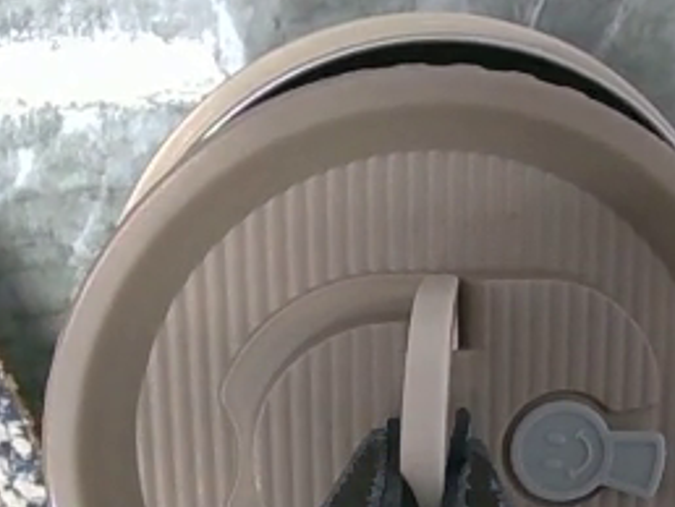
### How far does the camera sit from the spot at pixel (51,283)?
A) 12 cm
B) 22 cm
B

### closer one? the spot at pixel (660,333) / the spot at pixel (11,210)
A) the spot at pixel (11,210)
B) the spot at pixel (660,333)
B

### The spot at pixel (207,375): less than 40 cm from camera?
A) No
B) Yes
B

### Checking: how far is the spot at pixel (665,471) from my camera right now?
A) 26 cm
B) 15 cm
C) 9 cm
B

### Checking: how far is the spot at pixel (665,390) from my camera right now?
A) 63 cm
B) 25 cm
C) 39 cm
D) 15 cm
D

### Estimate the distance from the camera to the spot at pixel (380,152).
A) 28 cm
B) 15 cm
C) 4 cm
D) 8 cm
B

